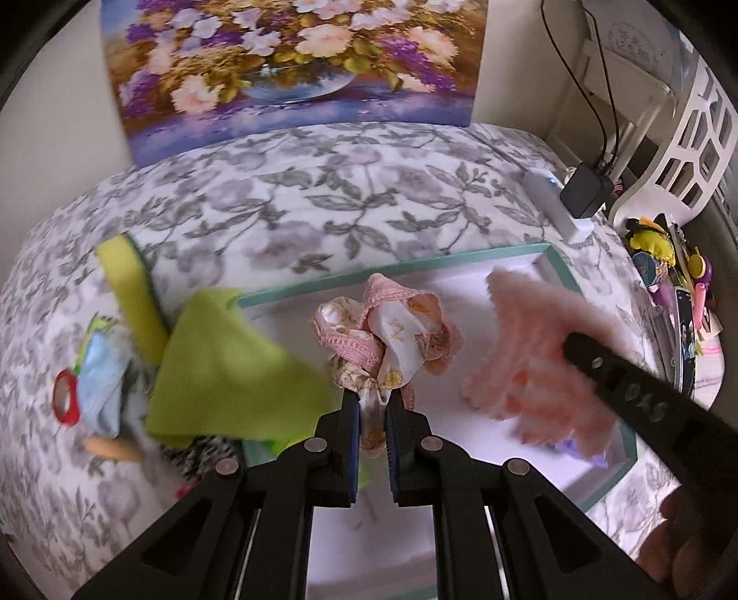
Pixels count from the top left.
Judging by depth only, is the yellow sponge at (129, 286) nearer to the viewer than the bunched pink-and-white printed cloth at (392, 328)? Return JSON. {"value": false}
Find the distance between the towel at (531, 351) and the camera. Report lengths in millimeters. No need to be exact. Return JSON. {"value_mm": 145}
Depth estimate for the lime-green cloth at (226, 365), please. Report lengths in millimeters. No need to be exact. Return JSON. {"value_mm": 162}
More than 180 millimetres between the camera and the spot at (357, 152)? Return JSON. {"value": true}
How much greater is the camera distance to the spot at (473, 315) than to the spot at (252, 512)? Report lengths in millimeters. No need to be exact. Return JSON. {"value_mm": 161}
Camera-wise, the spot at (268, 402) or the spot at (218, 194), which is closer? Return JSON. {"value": "spot at (268, 402)"}
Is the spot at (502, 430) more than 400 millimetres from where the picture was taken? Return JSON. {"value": false}
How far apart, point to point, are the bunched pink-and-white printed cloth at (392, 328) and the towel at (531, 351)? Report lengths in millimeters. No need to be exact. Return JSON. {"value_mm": 95}
